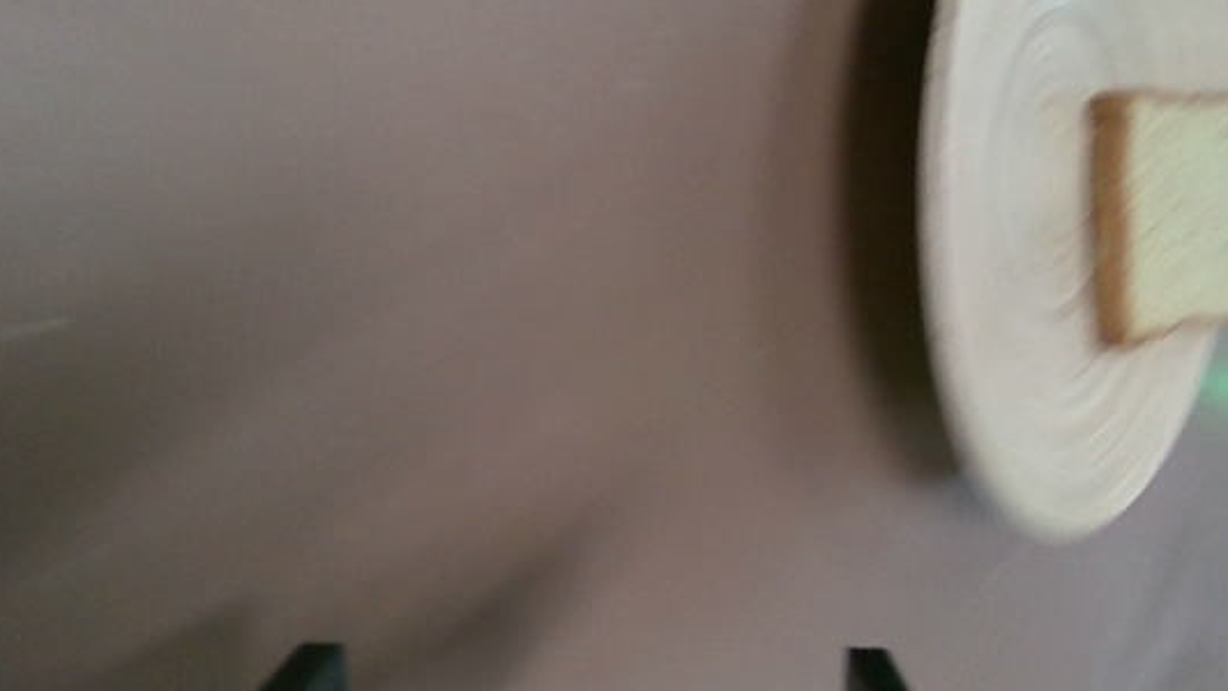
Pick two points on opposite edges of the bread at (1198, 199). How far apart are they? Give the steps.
Actual size: about 10.9 cm
Edges: (1198, 95), (1198, 323)
Size in pixels = 323 - 95 = 228 px
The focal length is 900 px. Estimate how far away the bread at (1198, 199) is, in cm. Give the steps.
Depth = focal length * actual size / size in pixels = 900 * 10.9 / 228 = 43.0 cm
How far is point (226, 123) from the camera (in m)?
0.158
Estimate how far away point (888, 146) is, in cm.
30.8
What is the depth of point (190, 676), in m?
0.163
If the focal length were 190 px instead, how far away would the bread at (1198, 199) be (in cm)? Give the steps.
Depth = focal length * actual size / size in pixels = 190 * 10.9 / 228 = 9.1 cm
